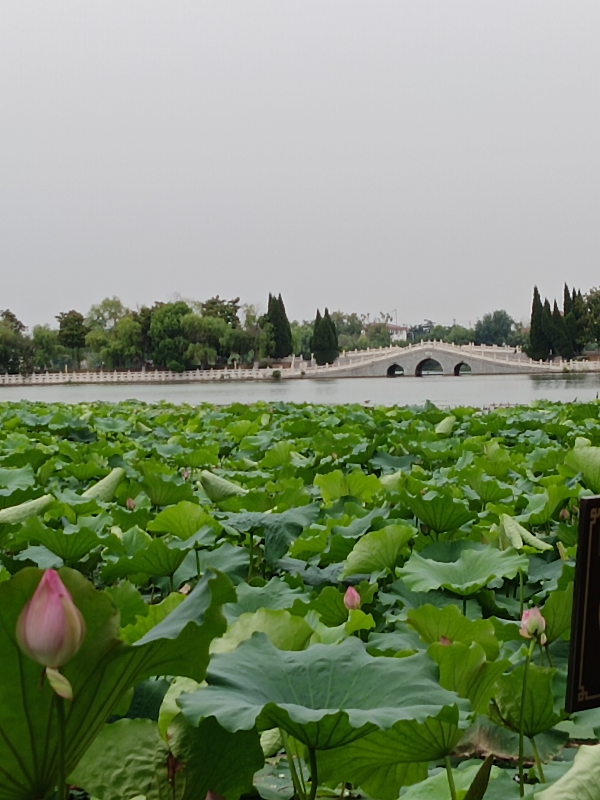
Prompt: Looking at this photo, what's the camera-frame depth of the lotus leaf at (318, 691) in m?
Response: It's 2.25 meters away.

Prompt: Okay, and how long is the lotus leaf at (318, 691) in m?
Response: I'd put the lotus leaf at (318, 691) at 0.48 meters.

